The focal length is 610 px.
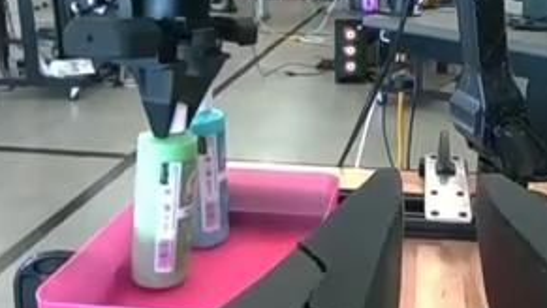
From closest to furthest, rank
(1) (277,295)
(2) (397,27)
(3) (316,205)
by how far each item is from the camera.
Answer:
(1) (277,295)
(3) (316,205)
(2) (397,27)

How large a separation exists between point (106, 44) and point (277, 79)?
153.60 inches

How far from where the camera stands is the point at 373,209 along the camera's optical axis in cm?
8.8

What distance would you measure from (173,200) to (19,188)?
8.060ft

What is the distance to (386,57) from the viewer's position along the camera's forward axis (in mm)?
1157

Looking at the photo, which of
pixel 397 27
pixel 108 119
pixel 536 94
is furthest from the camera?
pixel 108 119

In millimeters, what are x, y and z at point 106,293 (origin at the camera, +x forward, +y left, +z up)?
(559, 137, -116)

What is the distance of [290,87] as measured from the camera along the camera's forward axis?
13.710 feet

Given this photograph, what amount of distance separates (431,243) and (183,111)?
28.6 centimetres

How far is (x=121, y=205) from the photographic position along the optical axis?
2638mm

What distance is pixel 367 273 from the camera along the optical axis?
6.9cm

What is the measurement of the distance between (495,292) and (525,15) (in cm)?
109.3

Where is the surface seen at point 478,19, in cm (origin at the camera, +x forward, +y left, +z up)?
(56.0, -19.8, 13.0)

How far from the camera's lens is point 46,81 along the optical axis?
13.530ft

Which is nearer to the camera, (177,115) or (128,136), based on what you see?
(177,115)

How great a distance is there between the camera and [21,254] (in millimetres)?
2339

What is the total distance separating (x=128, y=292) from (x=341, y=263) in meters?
0.537

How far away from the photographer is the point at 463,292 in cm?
55.1

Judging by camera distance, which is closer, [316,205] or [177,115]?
[177,115]

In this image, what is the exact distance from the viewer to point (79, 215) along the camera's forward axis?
258.2 cm

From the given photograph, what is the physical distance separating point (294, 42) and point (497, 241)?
5308 millimetres

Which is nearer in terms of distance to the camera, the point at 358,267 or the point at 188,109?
the point at 358,267

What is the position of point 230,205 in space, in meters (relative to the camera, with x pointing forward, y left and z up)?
(0.685, 0.044, -0.054)
